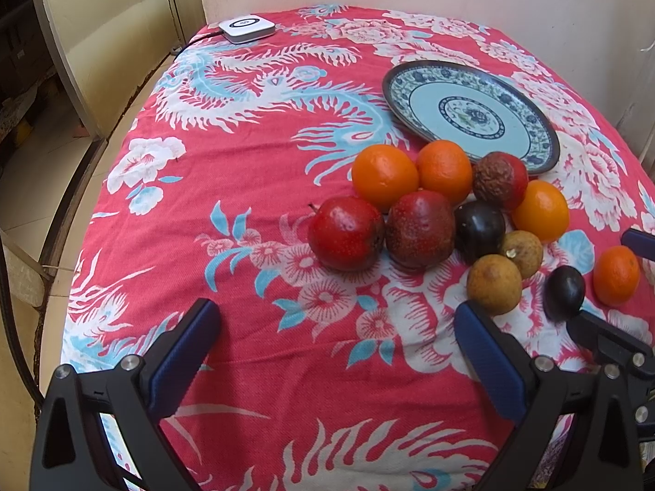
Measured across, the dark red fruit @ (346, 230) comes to 3.0 cm.
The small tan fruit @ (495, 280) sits 9.8 cm from the camera.
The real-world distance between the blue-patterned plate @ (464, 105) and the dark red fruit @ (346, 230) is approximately 17.0 cm.
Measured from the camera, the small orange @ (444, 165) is 12.3 cm away.
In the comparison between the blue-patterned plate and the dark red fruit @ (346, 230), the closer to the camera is the dark red fruit.
